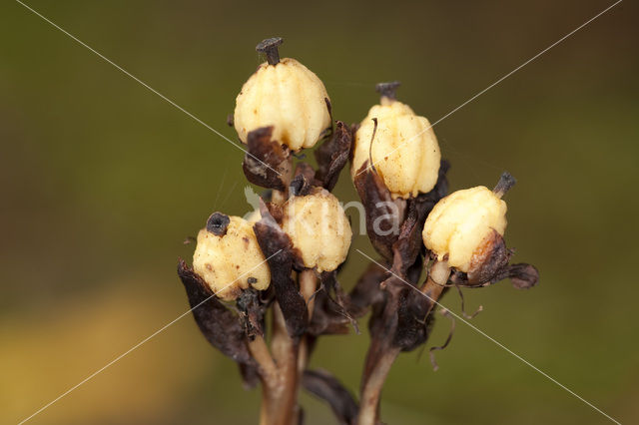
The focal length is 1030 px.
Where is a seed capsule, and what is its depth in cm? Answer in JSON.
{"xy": [397, 146], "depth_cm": 8.2}
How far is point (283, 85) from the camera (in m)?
0.080
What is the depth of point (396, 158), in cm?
8.3
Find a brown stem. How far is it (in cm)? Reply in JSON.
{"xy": [310, 299], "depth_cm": 8.6}
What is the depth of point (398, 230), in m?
0.085
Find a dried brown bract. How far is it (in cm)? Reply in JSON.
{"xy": [266, 160], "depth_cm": 8.1}
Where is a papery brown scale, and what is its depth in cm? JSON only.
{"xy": [282, 271], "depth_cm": 8.1}
